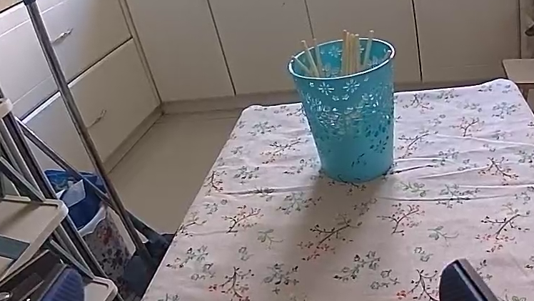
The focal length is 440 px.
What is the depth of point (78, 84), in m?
1.487
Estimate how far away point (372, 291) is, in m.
0.419
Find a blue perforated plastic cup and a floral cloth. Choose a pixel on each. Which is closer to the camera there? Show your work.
Blue perforated plastic cup: pixel (348, 111), depth ≈ 51.7 cm
Floral cloth: pixel (296, 279), depth ≈ 46.1 cm
Depths: 46.1 < 51.7
Closer to the camera: floral cloth
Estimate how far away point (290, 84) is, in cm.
171.2
